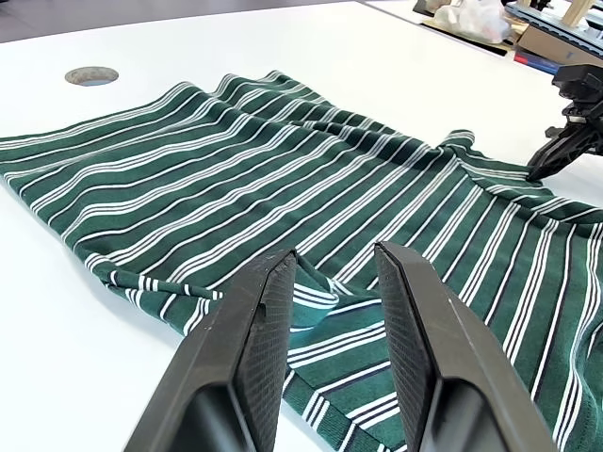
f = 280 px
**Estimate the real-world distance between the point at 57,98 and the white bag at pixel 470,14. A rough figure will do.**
about 88 centimetres

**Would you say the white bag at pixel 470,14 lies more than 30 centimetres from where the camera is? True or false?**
true

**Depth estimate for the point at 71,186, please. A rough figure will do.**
about 23 centimetres

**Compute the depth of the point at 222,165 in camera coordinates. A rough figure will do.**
about 29 centimetres

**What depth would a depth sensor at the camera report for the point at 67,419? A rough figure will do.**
about 14 centimetres

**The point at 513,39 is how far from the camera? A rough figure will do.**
about 74 centimetres

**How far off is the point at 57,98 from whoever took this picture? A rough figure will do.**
about 31 centimetres

